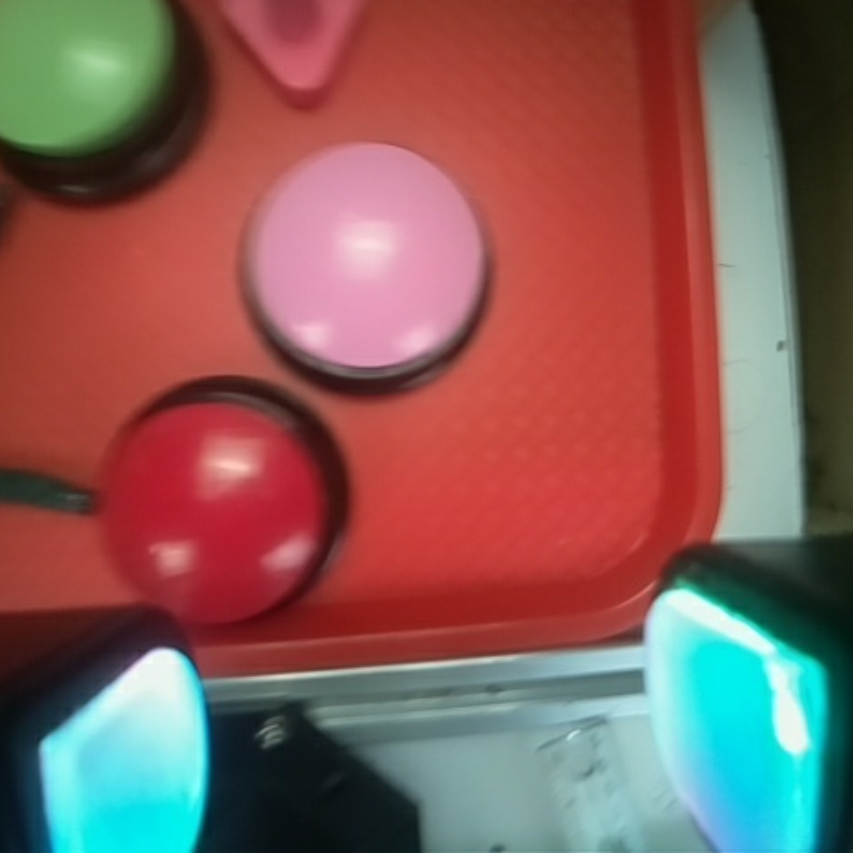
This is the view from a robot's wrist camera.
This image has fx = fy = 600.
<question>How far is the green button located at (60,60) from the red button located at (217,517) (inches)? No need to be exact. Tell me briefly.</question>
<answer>6 inches or so.</answer>
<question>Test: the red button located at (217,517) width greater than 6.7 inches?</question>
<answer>nope</answer>
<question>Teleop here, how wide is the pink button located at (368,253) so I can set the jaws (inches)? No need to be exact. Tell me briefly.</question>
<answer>Probably around 3 inches.</answer>
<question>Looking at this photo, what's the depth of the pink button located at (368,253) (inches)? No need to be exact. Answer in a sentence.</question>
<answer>It's 7 inches away.</answer>
